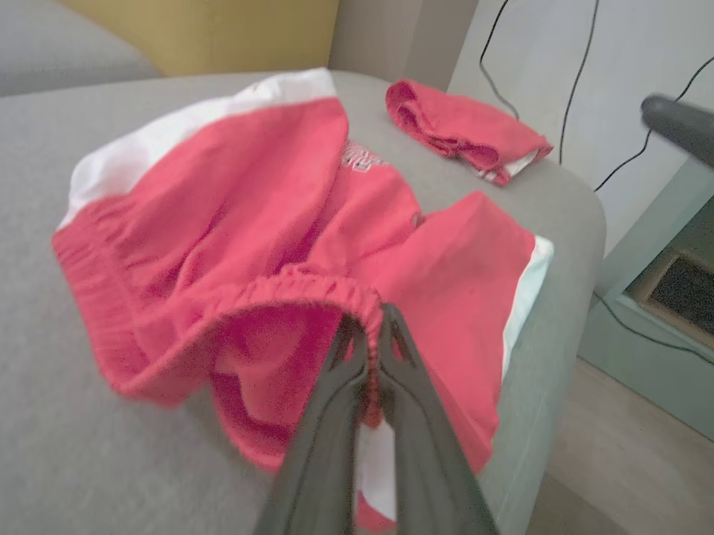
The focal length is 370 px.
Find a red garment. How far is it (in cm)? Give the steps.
Pixel: (457, 125)
Endpoints: (389, 88), (528, 164)
Size in pixels = sqrt((528 - 389)^2 + (164 - 88)^2) = 158 px
Actual size ≈ 18.4 cm
Depth = focal length * actual size / size in pixels = 370 * 18.4 / 158 = 43.1 cm
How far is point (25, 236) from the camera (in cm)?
17.3
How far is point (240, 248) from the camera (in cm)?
15.3
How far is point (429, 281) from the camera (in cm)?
18.8
